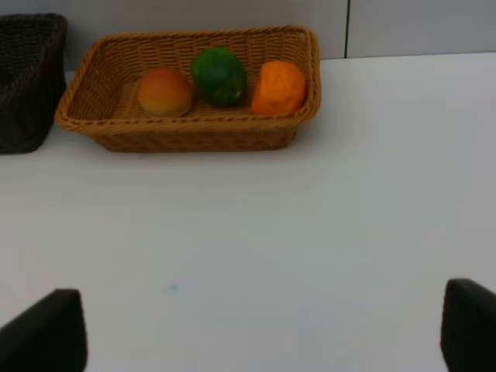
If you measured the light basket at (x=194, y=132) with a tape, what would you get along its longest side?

30.3 centimetres

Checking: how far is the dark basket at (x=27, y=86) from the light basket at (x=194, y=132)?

20.2 centimetres

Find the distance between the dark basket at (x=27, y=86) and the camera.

54.8 centimetres

